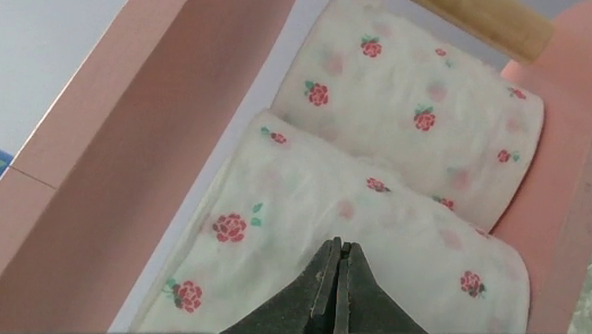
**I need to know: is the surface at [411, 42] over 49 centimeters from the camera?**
No

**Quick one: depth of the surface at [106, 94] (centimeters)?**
16.1 centimeters

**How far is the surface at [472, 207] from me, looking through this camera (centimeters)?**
22.3 centimeters

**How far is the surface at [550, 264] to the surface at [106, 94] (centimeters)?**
15.9 centimeters

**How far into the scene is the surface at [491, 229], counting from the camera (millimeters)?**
224 millimeters

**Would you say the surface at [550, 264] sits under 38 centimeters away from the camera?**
Yes

